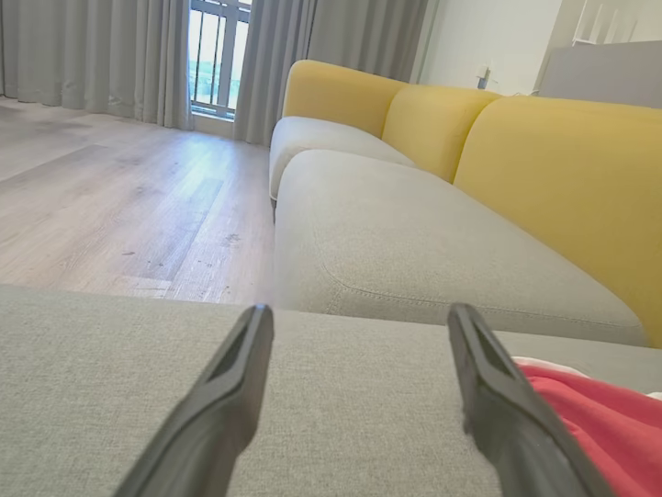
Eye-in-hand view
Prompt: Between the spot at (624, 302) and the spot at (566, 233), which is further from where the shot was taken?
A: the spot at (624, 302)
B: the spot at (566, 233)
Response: B

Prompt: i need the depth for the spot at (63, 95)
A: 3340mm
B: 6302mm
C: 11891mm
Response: A

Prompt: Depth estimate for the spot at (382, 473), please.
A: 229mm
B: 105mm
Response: A

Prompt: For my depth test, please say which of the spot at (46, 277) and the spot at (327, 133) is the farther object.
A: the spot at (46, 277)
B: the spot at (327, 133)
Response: B

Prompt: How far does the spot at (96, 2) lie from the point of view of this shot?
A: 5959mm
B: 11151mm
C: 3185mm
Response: C

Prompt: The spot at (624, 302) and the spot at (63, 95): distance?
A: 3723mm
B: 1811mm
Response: A

